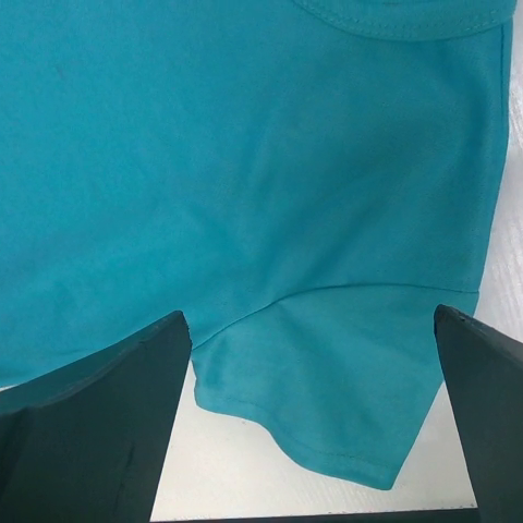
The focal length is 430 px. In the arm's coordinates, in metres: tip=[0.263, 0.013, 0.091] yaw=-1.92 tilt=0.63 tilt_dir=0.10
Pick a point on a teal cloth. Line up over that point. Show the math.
Teal cloth: pixel (275, 169)
Where the gripper would land: (359, 255)
Error right in the picture ≈ -0.045 m
Error up in the picture ≈ 0.042 m
Picture right, in the arm's axes = (cos(yaw), sin(yaw)) = (cos(-1.92), sin(-1.92)) = (-0.342, -0.940)
Picture up, in the arm's axes = (-sin(yaw), cos(yaw)) = (0.940, -0.342)
Move = error right × picture right + error up × picture up = -0.045 × (-0.342, -0.940) + 0.042 × (0.940, -0.342) = (0.055, 0.028) m
Target = tip + move = (0.263, 0.013) + (0.055, 0.028) = (0.318, 0.041) m
Length of the move = √(0.055² + 0.028²) = 0.062 m
Lined up to begin with (within 0.02 m)? 0.062 ≥ 0.02, so no
